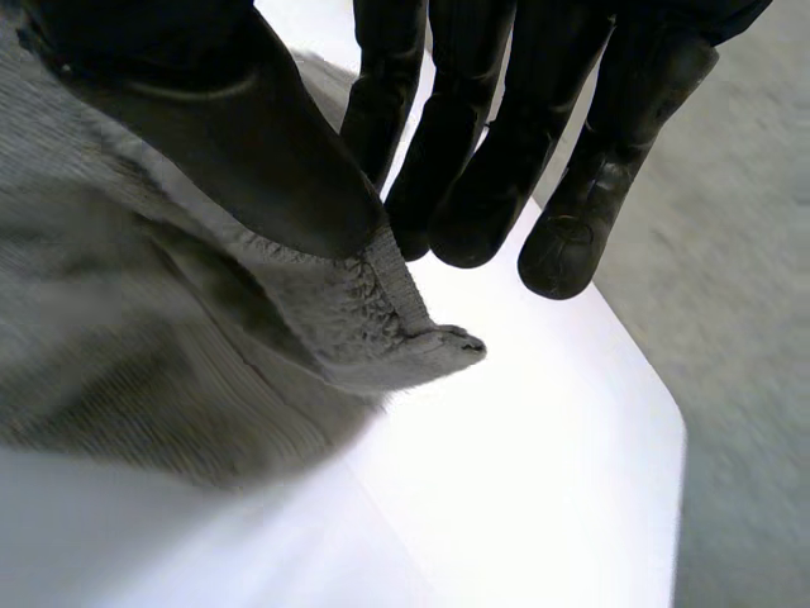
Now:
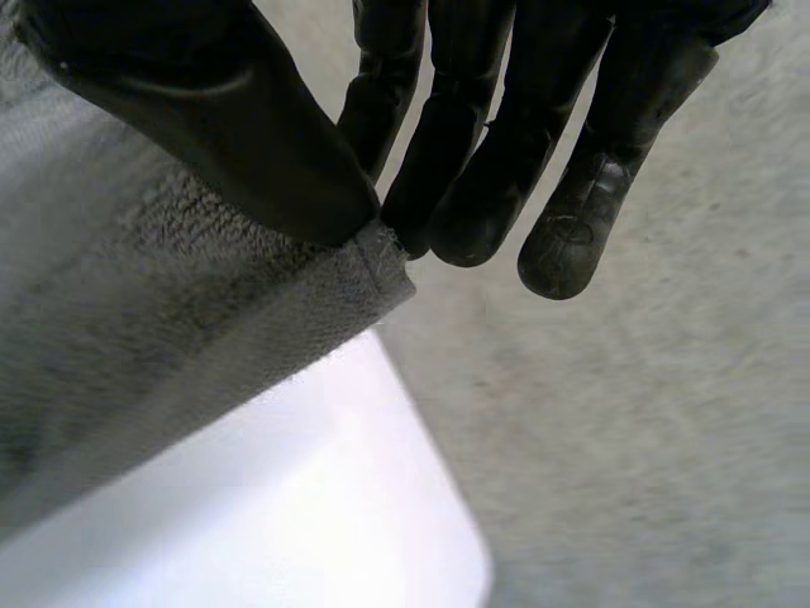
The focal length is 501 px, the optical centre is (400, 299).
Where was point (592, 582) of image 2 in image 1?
[800, 421]
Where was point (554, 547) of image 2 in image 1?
[754, 392]
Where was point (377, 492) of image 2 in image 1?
[581, 345]
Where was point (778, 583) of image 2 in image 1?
out of view
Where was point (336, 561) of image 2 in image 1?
[568, 401]
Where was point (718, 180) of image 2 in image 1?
out of view
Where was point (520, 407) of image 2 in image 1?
[708, 254]
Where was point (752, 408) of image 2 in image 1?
out of view
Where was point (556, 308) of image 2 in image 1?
[747, 140]
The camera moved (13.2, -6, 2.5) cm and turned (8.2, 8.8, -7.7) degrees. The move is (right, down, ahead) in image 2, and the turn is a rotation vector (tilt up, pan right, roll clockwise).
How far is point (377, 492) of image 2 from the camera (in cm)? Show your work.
In image 1: (581, 345)
Lens distortion: small
Without the rotation = (581, 345) rotated by (-8.2, -8.8, 7.7) degrees = (489, 434)
Parallax in x = 489 - 377 = 112 px
Pixels from centre = 489 - 400 = 89 px
Depth = (focal length * move right - pixels from centre * move ahead) / parallax = (501 * 13.2 - 89 * 2.5) / 112 = (6613.2 - 222.5) / 112 = 6390.7 / 112 = 57.1 cm
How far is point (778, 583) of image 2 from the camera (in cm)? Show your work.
In image 1: out of view, so can't triangulate
Depth ≈ 56.3 cm
